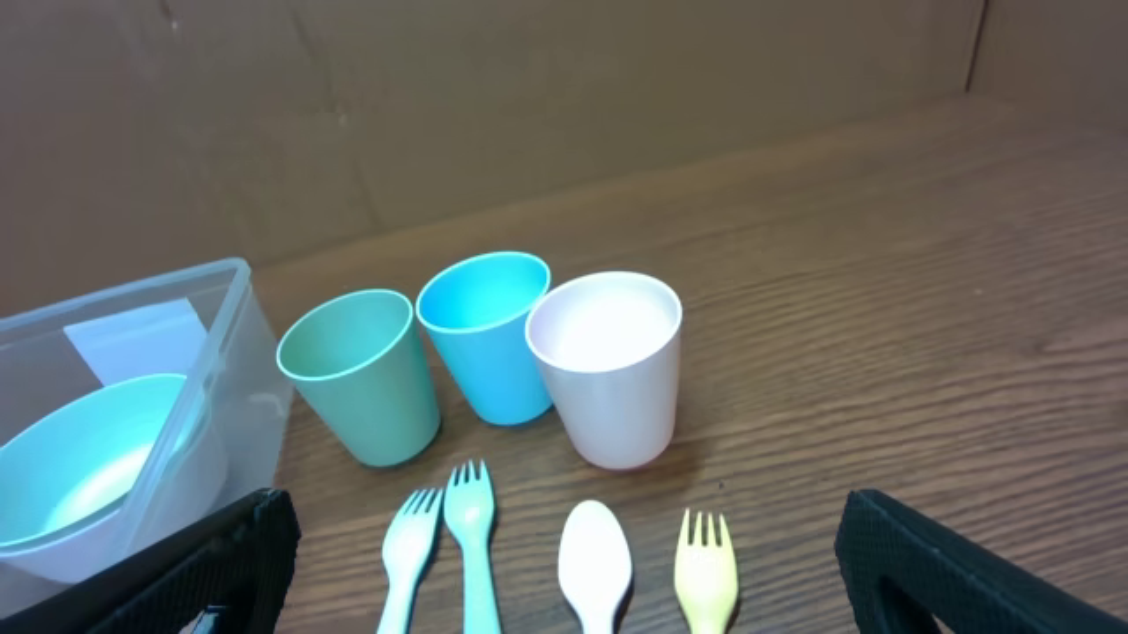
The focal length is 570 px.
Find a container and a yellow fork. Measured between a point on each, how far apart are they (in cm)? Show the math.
Container: at (170, 324), depth ≈ 37.9 cm
Yellow fork: at (707, 583), depth ≈ 23.4 cm
Difference across the image ≈ 33.7 cm
Depth difference = 37.9 − 23.4 = 14.5 cm
Distance = √(difference across the image² + depth difference²) = √(33.7² + 14.5²) = 36.7 cm
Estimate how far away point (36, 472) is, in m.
0.34
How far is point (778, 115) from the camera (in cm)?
61.7
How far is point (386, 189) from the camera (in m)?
0.59
